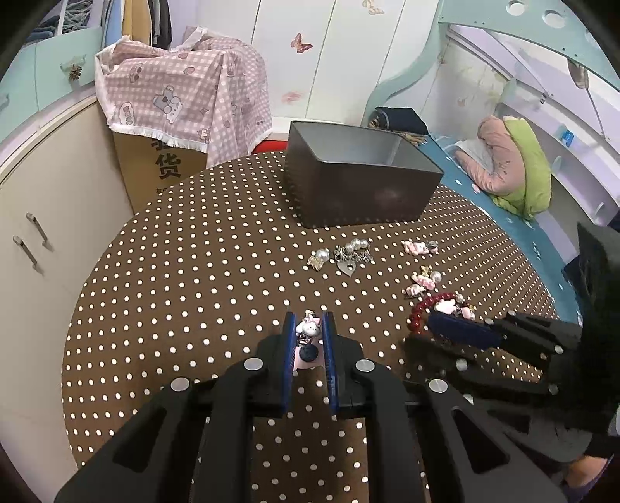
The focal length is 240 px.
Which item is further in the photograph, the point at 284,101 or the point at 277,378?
the point at 284,101

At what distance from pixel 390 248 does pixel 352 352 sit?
0.493 feet

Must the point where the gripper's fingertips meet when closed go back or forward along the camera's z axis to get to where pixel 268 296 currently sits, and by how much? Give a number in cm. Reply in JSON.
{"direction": "forward", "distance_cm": 3.4}

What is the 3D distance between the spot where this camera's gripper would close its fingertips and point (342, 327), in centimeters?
3.8

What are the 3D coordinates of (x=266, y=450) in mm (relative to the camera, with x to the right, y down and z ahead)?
(-25, 106, 100)

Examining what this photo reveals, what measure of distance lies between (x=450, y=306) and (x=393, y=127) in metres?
1.325

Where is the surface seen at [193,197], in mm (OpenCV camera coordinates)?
(-119, -63, 217)

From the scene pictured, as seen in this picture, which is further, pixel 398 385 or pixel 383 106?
pixel 383 106

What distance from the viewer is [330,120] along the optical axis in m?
1.370

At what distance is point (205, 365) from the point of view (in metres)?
0.125

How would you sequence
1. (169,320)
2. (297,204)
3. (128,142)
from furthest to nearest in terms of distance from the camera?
(128,142)
(297,204)
(169,320)

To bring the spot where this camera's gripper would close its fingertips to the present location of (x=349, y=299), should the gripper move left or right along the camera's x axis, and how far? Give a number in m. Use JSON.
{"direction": "right", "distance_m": 0.029}

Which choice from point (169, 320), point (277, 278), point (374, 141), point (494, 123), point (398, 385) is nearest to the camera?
point (398, 385)

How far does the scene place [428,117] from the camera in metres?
1.374

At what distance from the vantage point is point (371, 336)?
0.519 feet

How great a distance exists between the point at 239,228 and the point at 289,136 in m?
0.107

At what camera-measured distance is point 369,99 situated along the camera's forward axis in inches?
49.19

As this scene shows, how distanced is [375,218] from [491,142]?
4.913 feet

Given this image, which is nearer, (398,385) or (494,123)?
(398,385)

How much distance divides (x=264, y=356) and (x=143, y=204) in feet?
3.330

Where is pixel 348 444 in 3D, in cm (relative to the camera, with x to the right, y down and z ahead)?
(2.2, 10.8, 10.8)

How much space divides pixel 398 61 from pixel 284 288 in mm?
1637

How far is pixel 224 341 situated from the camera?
0.138 metres

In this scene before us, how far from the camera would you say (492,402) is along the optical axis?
7.7 centimetres

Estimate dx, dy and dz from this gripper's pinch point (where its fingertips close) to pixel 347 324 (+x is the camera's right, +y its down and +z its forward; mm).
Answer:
(25, 10, 31)

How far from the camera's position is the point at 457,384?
0.338 feet

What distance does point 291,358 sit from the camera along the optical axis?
3.38 inches
